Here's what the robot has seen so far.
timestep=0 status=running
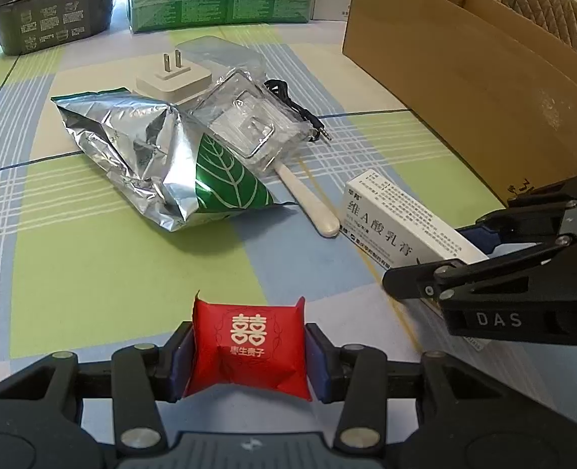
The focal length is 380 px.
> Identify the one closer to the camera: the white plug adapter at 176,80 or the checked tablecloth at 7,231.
the checked tablecloth
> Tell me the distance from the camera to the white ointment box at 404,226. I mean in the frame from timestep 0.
around 0.196 m
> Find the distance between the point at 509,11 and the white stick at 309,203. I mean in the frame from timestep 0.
around 0.415 m
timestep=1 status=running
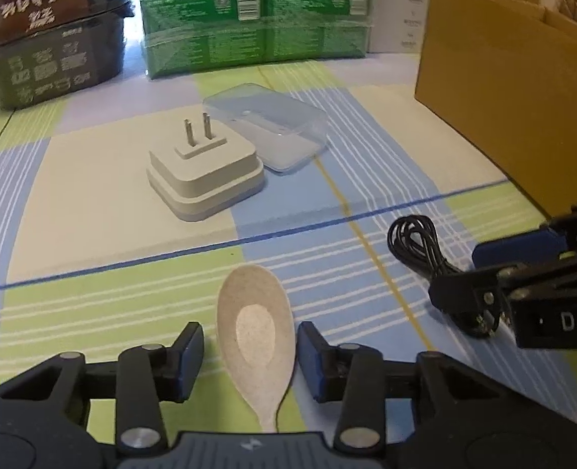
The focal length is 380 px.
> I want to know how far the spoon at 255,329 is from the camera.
around 0.148 m
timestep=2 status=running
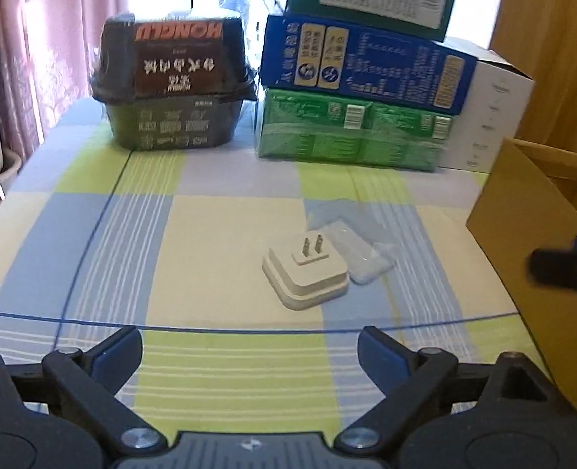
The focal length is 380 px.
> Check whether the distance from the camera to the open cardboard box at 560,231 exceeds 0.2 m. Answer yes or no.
yes
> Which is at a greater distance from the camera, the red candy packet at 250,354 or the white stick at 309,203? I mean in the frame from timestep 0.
the white stick
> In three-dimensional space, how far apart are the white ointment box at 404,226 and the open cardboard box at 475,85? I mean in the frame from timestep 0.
around 0.175 m
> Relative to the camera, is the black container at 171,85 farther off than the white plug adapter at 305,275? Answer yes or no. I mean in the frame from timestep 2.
yes
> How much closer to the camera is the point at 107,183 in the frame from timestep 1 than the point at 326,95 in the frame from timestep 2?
0.185 m
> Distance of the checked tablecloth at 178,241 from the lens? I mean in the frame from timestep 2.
around 0.336 m
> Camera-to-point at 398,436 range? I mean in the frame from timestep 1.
around 0.128 m
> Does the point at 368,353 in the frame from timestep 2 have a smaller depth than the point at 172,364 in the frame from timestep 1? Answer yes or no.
no
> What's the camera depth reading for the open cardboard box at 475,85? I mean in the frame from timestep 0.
around 0.274 m
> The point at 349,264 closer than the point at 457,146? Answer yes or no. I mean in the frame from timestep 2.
yes
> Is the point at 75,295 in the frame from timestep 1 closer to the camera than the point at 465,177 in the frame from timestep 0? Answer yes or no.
yes
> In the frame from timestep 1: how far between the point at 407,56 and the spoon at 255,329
around 0.438 m
